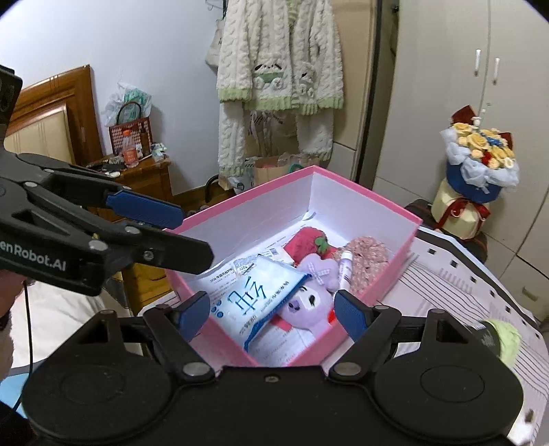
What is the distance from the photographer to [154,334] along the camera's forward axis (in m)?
0.070

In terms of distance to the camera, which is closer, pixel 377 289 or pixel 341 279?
pixel 377 289

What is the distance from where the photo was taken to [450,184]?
0.607m

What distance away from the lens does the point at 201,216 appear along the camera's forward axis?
309 millimetres

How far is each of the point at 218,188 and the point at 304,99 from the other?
0.958m

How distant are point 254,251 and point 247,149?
1.201 metres

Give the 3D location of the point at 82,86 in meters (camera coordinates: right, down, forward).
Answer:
(-0.957, -0.766, 0.857)

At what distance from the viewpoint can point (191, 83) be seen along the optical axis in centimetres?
123.7

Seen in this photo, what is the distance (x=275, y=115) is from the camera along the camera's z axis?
1.329m

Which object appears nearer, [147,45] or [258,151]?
[147,45]

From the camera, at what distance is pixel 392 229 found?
350mm

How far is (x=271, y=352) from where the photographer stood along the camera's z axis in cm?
28.2

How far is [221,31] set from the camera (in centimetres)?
103.4

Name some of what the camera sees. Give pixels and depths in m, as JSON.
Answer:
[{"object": "pinkish floral fabric scrunchie", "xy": [369, 259], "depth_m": 0.343}, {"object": "small white tube", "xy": [346, 266], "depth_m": 0.350}, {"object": "red strawberry-shaped plush", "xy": [305, 242], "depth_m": 0.363}]

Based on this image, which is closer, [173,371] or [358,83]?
[173,371]

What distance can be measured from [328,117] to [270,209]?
0.946 metres

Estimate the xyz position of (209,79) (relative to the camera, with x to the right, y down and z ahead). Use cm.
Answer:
(-37.1, -94.0, 128.0)

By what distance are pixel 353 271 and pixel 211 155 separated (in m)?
1.472
